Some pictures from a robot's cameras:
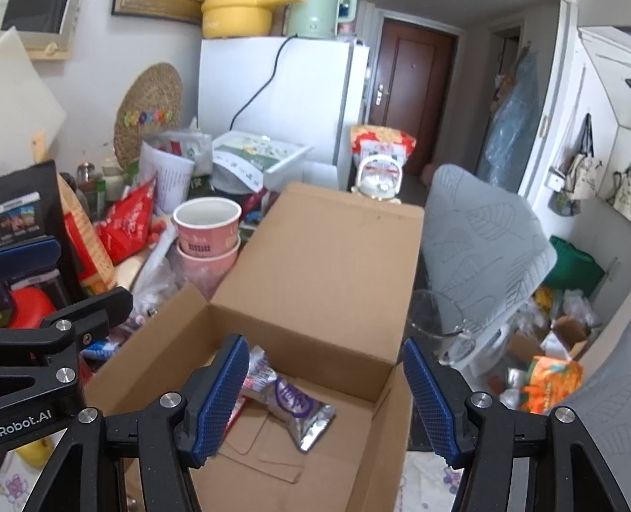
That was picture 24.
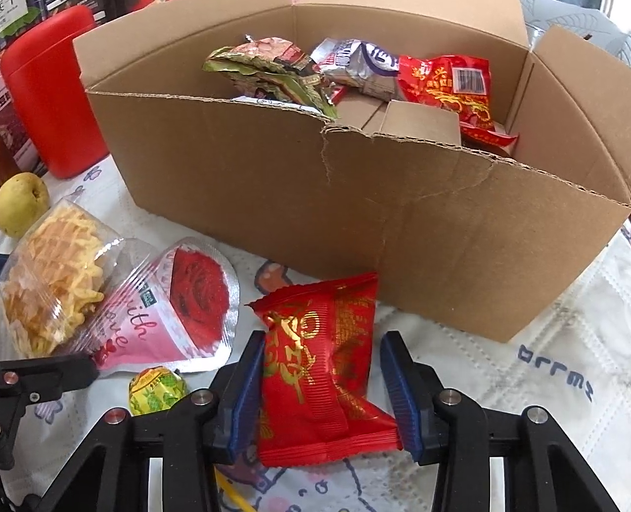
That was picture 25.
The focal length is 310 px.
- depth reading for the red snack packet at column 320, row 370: 89 mm
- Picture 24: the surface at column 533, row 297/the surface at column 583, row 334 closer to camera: the surface at column 583, row 334
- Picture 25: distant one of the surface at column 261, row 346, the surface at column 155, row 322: the surface at column 155, row 322
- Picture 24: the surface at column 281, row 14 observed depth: 748 mm
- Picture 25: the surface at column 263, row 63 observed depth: 168 mm
